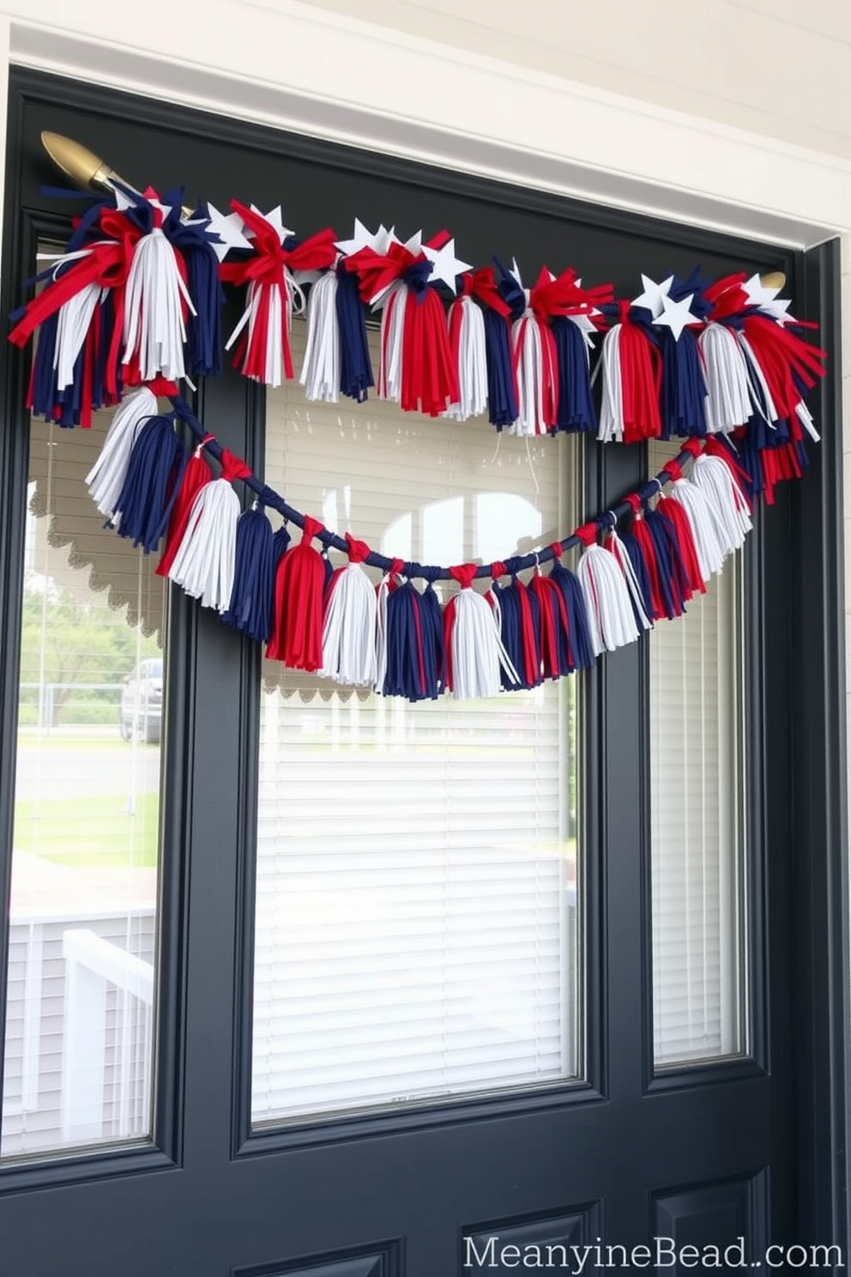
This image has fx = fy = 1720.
Prompt: For real, which is bigger: the navy blue tassel near (198, 287) or the red tassel near (298, 604)?
Response: The navy blue tassel.

Prompt: I'd like to know the width of the fabric tassel near (272, 293).
Response: 0.3ft.

Prompt: Check whether the width of the white window blind near (413, 802) is under 3.1ft. Reply YES or NO.
Response: YES.

Prompt: How far into the scene is the white tassel near (156, 309), counting from the camera?
Response: 6.2ft.

Prompt: The red tassel near (298, 604) is how far from the fabric tassel near (272, 293)?
Response: 1.2ft.

